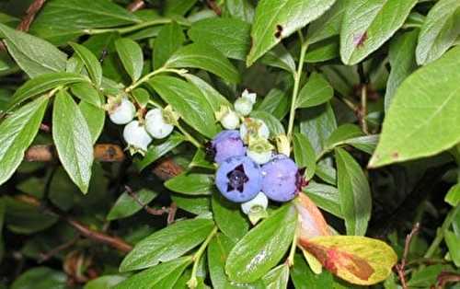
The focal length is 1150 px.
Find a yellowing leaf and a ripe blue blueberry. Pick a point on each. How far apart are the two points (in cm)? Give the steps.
Yellowing leaf: pixel (352, 257), depth ≈ 30.0 cm
Ripe blue blueberry: pixel (238, 179), depth ≈ 27.9 cm
Offset in the image plane ≈ 3.7 cm
Depth offset = 30.0 - 27.9 = 2.1 cm
Distance = √(offset in the image plane² + depth offset²) = √(3.7² + 2.1²) = 4.3 cm
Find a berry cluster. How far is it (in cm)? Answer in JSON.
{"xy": [251, 161], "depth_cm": 28.4}
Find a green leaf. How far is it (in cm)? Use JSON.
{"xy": [73, 140], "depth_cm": 29.2}
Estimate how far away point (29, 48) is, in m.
0.313
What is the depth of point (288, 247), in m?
0.299
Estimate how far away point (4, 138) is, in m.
0.293
